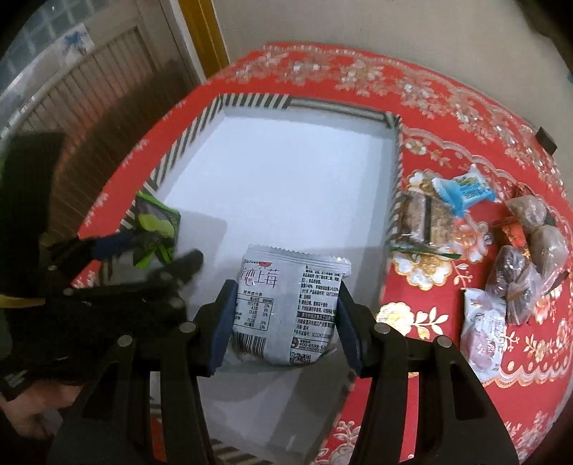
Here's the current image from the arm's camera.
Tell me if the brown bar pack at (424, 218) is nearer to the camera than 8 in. yes
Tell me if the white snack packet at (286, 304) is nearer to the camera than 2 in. no
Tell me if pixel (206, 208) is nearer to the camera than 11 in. yes
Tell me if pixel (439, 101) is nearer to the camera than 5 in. no
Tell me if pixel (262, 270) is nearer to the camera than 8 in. yes
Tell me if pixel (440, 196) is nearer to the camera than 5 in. no
